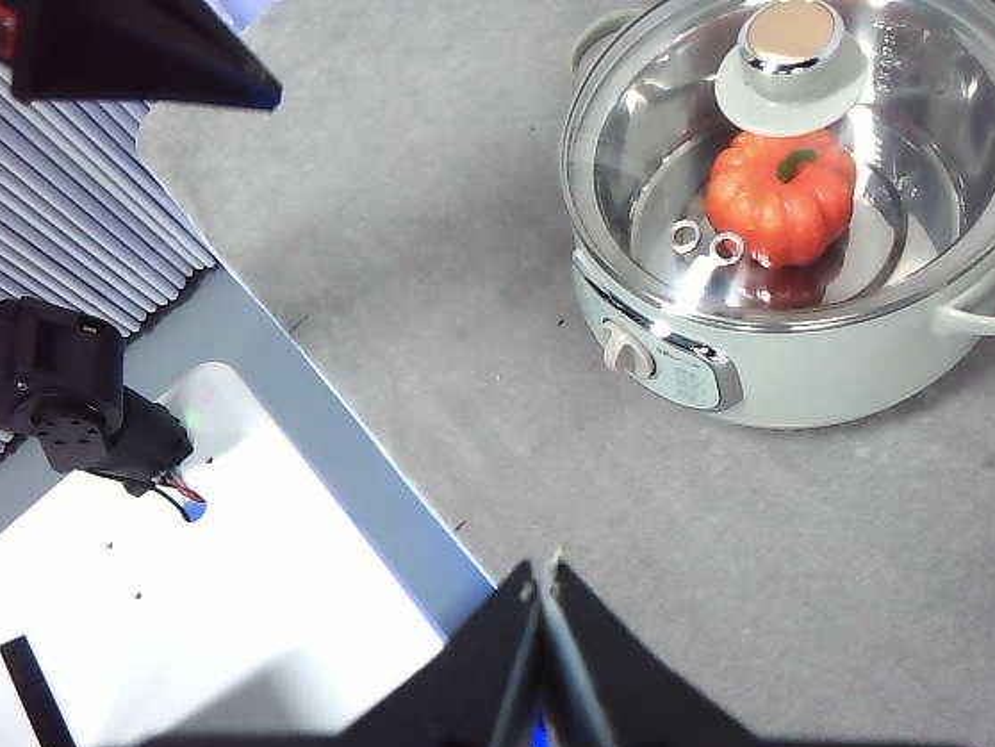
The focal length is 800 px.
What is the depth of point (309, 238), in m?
0.657
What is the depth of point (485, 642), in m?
0.098
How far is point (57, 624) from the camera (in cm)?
57.0
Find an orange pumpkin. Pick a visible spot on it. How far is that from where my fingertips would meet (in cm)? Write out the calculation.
Where the fingertips would meet: pixel (541, 580), depth ≈ 13.4 cm
Orange pumpkin: pixel (780, 191), depth ≈ 42.6 cm
Ahead = object depth - fingertip depth = 42.6 - 13.4 = 29.2 cm
Right of the fingertips ≈ 12.6 cm
Down from the fingertips ≈ -15.0 cm
Straight-line distance = sqrt(ahead^2 + right^2 + down^2) = sqrt(29.2^2 + 12.6^2 + (-15.0)^2) = 35.2 cm
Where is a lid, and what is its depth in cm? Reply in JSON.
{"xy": [949, 123], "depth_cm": 44.5}
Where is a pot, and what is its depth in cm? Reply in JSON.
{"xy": [826, 343], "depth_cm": 37.4}
